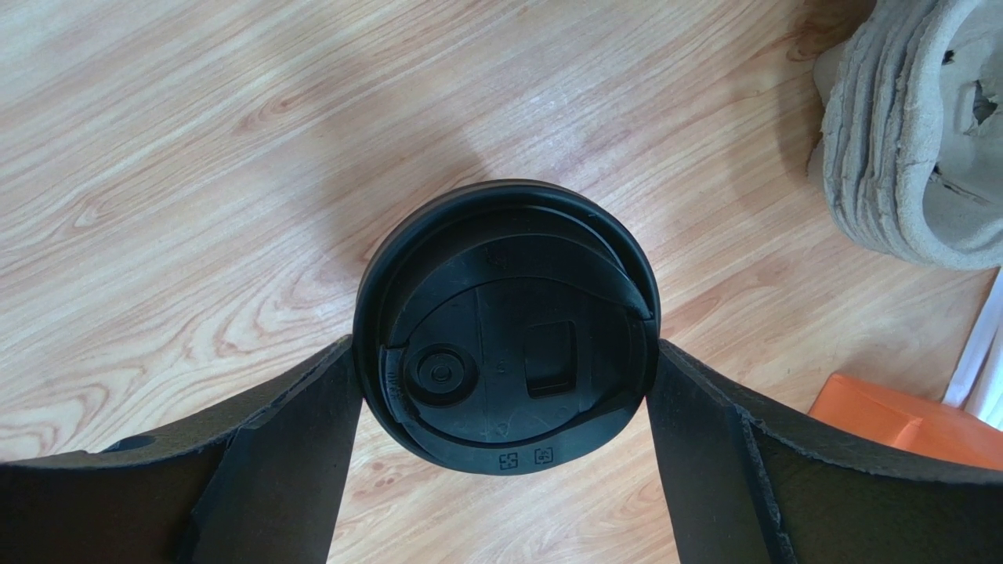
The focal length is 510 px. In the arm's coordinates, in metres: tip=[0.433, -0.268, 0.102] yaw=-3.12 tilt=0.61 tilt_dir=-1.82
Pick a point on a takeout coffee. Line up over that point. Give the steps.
Takeout coffee: at (507, 323)
Where the gripper would land: (506, 351)
Gap right in the picture ≈ -0.003 m
Gap up in the picture ≈ 0.017 m
Picture right, in the arm's axes = (cos(yaw), sin(yaw)) = (cos(-3.12), sin(-3.12)) = (-1.000, -0.022)
Picture up, in the arm's axes = (-sin(yaw), cos(yaw)) = (0.022, -1.000)
Move = gap right · picture right + gap up · picture up = -0.003 · (-1.000, -0.022) + 0.017 · (0.022, -1.000) = (0.003, -0.017) m
New position = tip + move = (0.433, -0.268) + (0.003, -0.017) = (0.436, -0.285) m
Length of the move = √(0.003² + (-0.017)²) = 0.017 m
Lined up before the move (within 0.02 m)? 0.017 < 0.02, so yes
